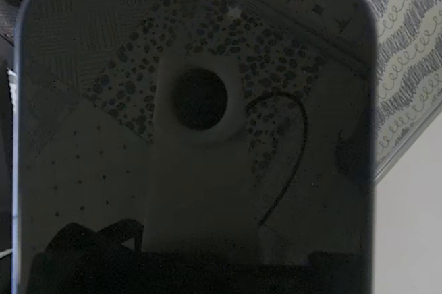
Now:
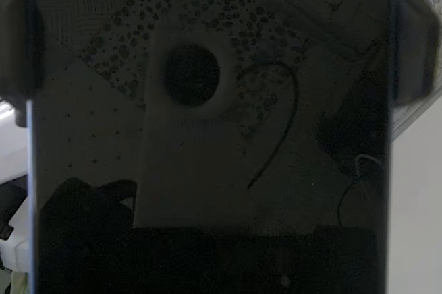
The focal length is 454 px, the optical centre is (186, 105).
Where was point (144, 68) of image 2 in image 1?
moved
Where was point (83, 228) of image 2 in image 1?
moved
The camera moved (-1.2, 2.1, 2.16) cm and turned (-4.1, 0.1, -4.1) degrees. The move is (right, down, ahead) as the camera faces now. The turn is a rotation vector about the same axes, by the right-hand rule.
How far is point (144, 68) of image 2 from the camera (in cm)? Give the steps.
Same point in image 1: it moved, so can't triangulate
Depth ≈ 8.7 cm
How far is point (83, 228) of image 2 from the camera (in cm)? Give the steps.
Same point in image 1: it moved, so can't triangulate
Depth ≈ 8.9 cm
